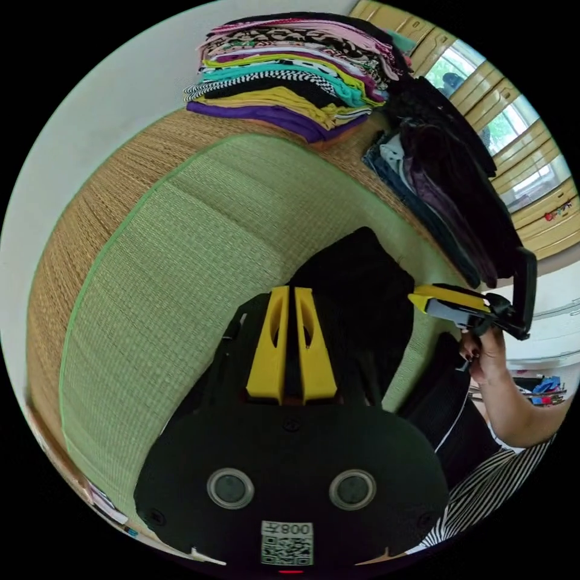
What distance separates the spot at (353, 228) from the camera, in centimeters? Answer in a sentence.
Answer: Seen from the camera, the spot at (353, 228) lies at a depth of 28.3 centimetres.
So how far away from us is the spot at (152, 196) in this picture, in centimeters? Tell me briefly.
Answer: The scene depth at the spot at (152, 196) is 20.8 centimetres.
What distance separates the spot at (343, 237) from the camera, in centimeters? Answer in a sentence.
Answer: The spot at (343, 237) appears at a camera distance of 27.4 centimetres.
